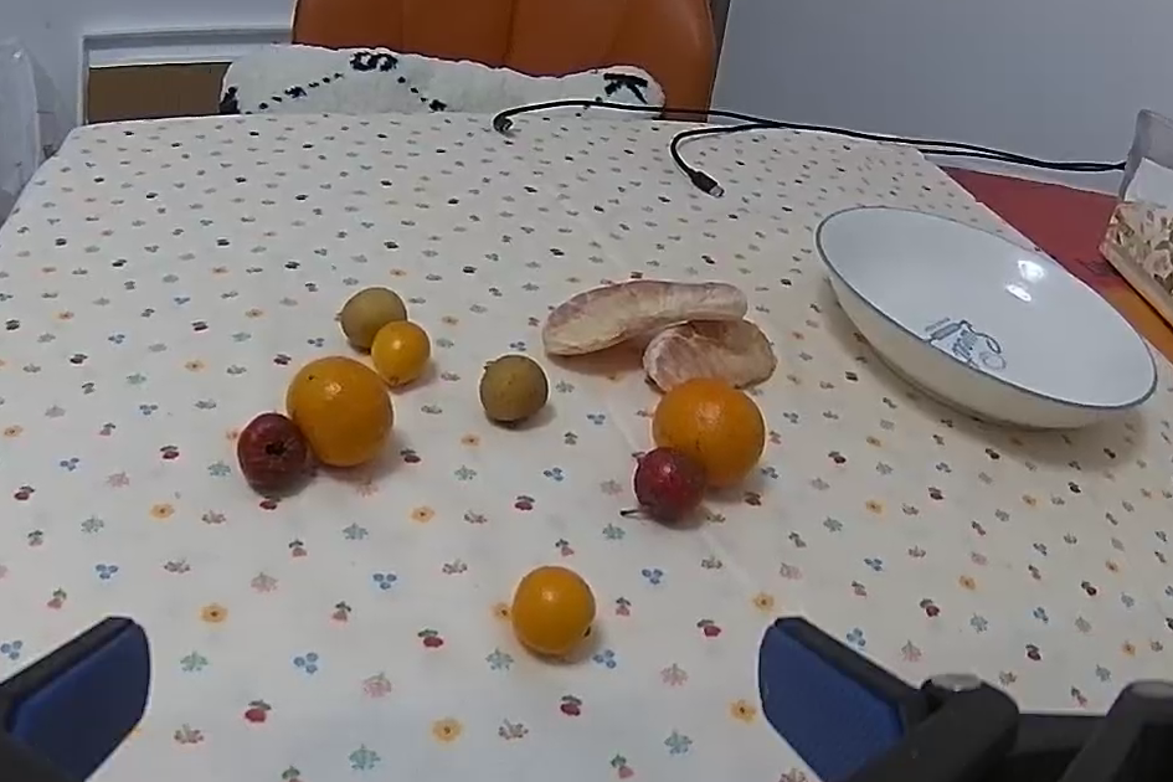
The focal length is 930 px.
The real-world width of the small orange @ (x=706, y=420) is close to 43 mm.
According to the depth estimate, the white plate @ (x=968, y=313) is 487 mm from the camera.
